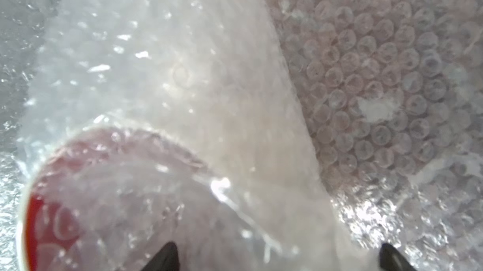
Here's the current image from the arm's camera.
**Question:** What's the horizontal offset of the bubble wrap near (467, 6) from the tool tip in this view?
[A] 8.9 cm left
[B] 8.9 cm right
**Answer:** [B] 8.9 cm right

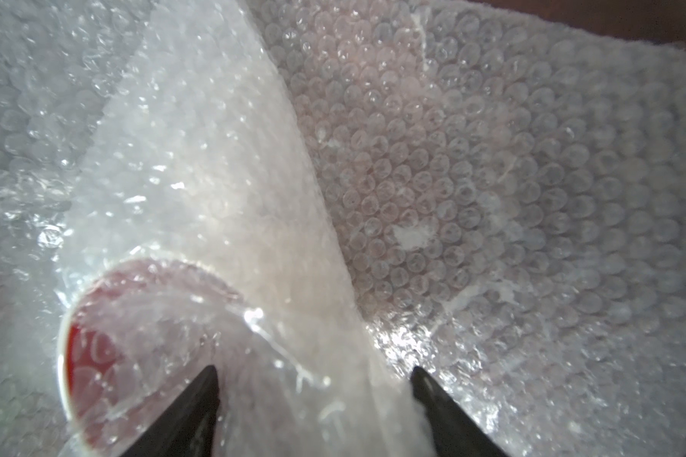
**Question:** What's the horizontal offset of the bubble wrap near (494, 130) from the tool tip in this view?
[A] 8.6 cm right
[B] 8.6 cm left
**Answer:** [A] 8.6 cm right

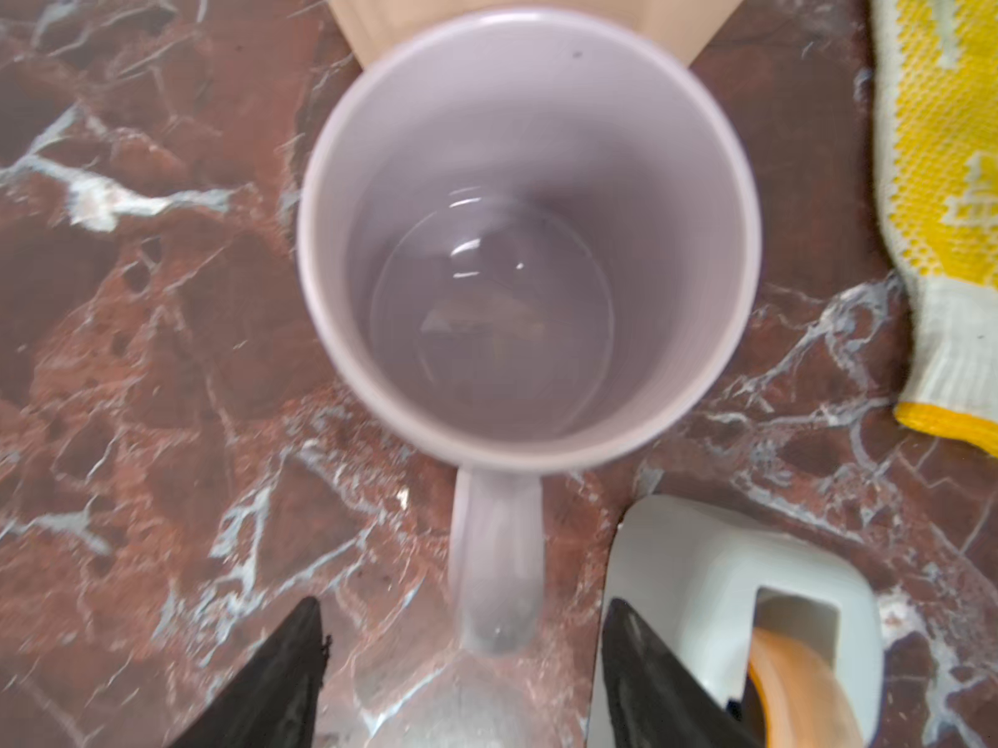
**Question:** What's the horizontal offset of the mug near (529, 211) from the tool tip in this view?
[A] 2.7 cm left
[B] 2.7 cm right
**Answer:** [B] 2.7 cm right

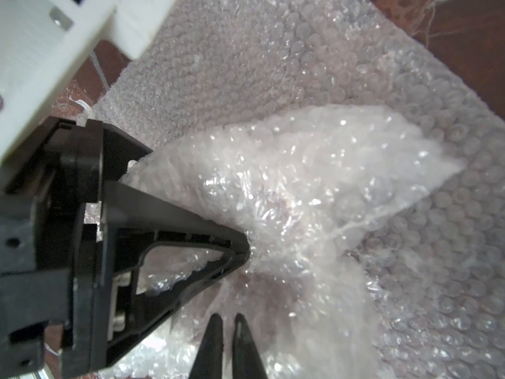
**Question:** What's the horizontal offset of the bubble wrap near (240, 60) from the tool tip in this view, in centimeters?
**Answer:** 1.1 cm right

